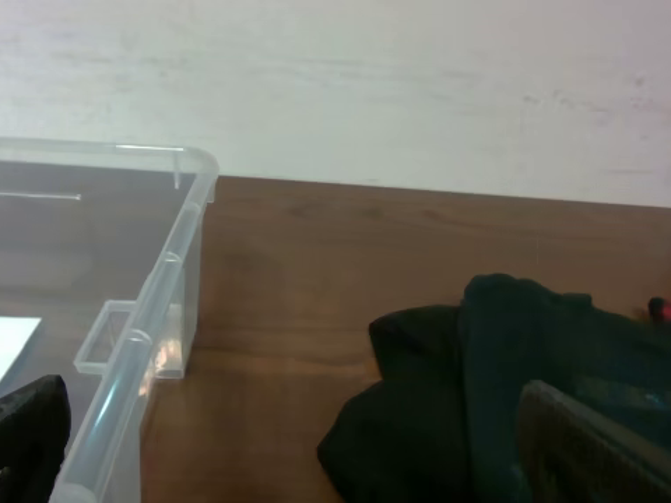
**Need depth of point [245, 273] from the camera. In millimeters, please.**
Roughly 425 mm from the viewpoint.

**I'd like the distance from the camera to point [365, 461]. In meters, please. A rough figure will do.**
The camera is 0.26 m from point [365, 461].

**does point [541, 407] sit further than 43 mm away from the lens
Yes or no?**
Yes.

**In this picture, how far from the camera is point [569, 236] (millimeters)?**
Depth: 562 mm.

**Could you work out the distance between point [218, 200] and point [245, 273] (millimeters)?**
Close to 159 mm.

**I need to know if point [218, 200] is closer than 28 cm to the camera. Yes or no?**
No.

